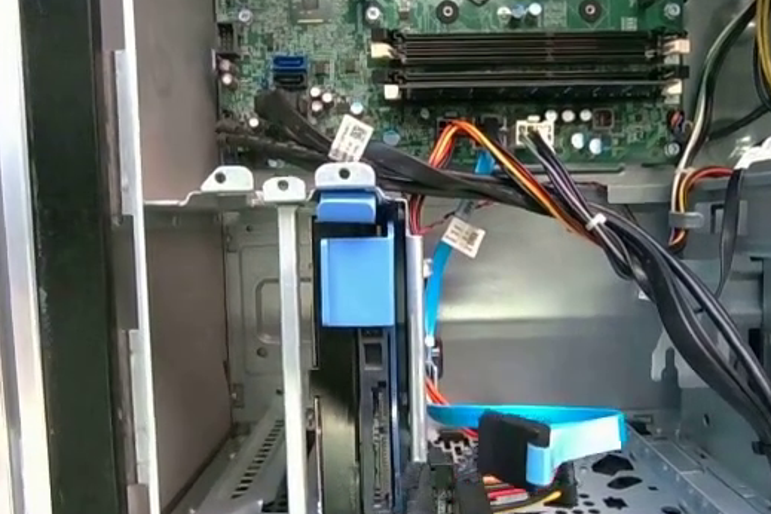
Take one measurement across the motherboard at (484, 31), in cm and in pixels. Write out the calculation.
Physical span ~ 23.9 cm
Endpoints: (217, 31), (682, 31)
Span in the image = 682 - 217 = 465 px
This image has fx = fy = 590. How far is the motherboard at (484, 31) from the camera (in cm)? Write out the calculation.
Distance = focal length * physical span / span in the image = 590 * 23.9 / 465 = 30.3 cm
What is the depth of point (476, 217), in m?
0.330
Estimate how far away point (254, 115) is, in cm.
30.7
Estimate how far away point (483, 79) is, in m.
0.301
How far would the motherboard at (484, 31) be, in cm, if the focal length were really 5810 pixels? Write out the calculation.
Distance = focal length * physical span / span in the image = 5810 * 23.9 / 465 = 298.6 cm
